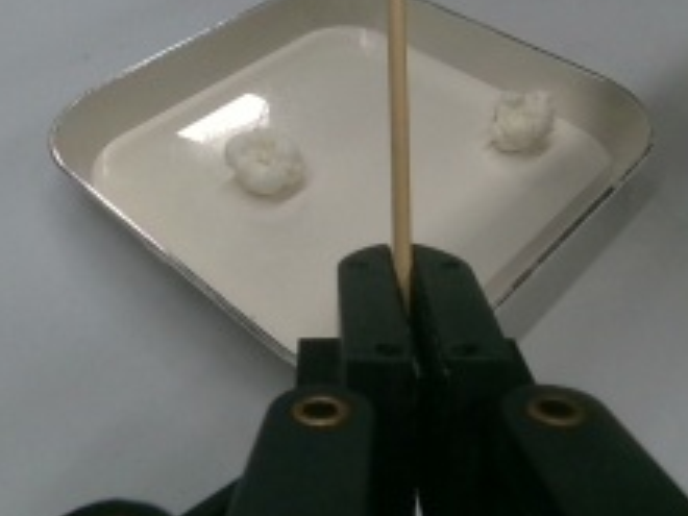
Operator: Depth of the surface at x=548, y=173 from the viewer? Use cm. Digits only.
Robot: 22.2
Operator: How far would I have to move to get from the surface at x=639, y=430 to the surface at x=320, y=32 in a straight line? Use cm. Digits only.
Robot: 19.3
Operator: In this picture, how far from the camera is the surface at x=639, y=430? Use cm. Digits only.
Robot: 16.4
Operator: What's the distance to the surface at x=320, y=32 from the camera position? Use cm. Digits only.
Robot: 27.8
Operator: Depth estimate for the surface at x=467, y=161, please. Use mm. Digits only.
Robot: 225
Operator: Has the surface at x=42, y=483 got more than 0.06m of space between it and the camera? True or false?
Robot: True.
